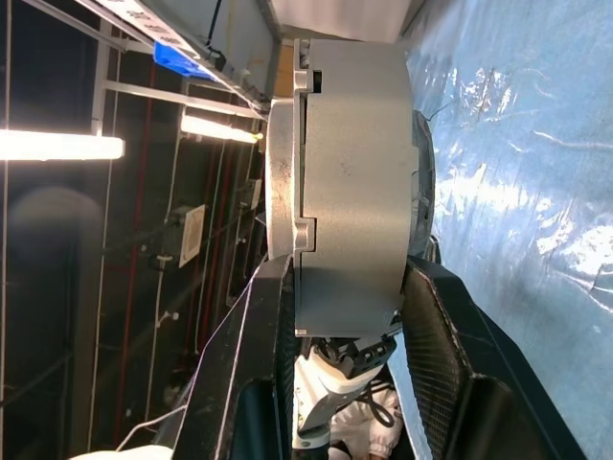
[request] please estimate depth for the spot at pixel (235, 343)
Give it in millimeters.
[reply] The spot at pixel (235, 343) sits about 66 mm away.
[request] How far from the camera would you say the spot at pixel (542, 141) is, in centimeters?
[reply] It's 24.7 cm away.
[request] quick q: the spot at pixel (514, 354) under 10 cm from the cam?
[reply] Yes.
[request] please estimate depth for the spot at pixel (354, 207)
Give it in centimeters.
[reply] Close to 8.5 cm.
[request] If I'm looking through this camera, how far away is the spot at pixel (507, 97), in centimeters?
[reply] Estimated at 31.5 cm.
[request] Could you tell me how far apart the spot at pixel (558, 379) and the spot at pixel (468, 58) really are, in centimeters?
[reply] Around 38.0 cm.
